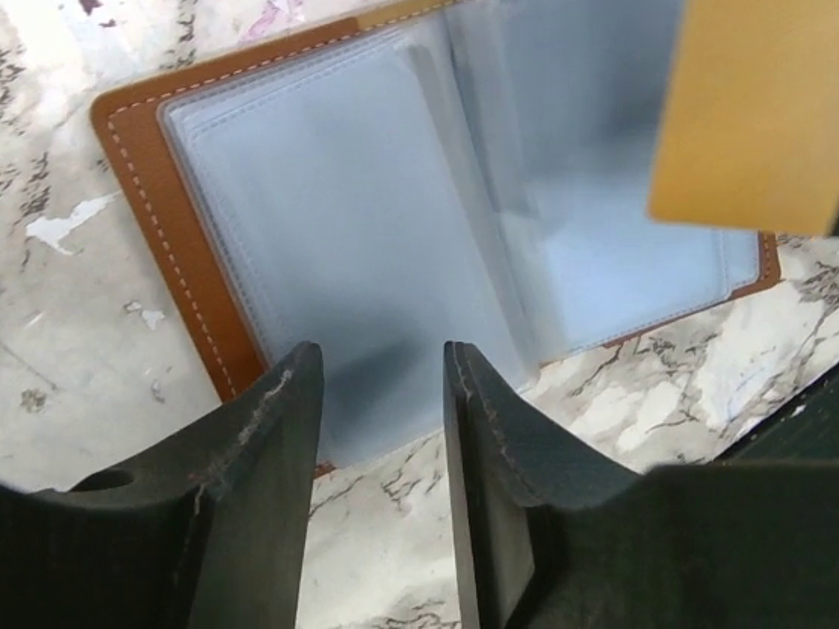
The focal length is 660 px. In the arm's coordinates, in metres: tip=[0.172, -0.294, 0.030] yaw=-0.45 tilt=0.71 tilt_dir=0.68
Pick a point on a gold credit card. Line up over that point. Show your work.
Gold credit card: at (827, 136)
Where the gripper would land: (375, 345)
Offset right in the image ~ 0.066 m
Offset up in the image ~ 0.051 m
Image right, in the arm's axes = (cos(yaw), sin(yaw)) = (cos(-0.45), sin(-0.45)) = (0.900, -0.435)
Image up, in the arm's axes = (-sin(yaw), cos(yaw)) = (0.435, 0.900)
Move = offset right * image right + offset up * image up = 0.066 * (0.900, -0.435) + 0.051 * (0.435, 0.900) = (0.082, 0.017) m
Goal = tip + move = (0.172, -0.294) + (0.082, 0.017) = (0.254, -0.277) m
Length of the move = sqrt(0.082**2 + 0.017**2) = 0.084 m
Already lined up (within 0.02 m)? 0.084 >= 0.02, so no
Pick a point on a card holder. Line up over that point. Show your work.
Card holder: at (386, 168)
Where the gripper would land: (375, 345)
Offset right in the image ~ 0.002 m
Offset up in the image ~ 0.041 m
Image right, in the arm's axes = (cos(yaw), sin(yaw)) = (cos(-0.45), sin(-0.45)) = (0.900, -0.435)
Image up, in the arm's axes = (-sin(yaw), cos(yaw)) = (0.435, 0.900)
Move = offset right * image right + offset up * image up = 0.002 * (0.900, -0.435) + 0.041 * (0.435, 0.900) = (0.020, 0.036) m
Goal = tip + move = (0.172, -0.294) + (0.020, 0.036) = (0.192, -0.258) m
Length of the move = sqrt(0.020**2 + 0.036**2) = 0.041 m
Already lined up (within 0.02 m)? 0.041 >= 0.02, so no
